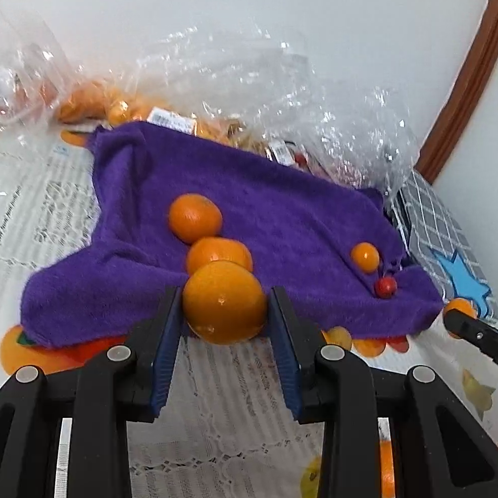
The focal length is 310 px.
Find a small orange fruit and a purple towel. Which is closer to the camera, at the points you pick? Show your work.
Small orange fruit: at (222, 298), depth ≈ 10.6 cm
Purple towel: at (300, 223), depth ≈ 34.2 cm
Comparison: 10.6 < 34.2
Closer: small orange fruit
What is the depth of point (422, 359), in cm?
23.7
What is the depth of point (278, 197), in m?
0.37
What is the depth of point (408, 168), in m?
0.42
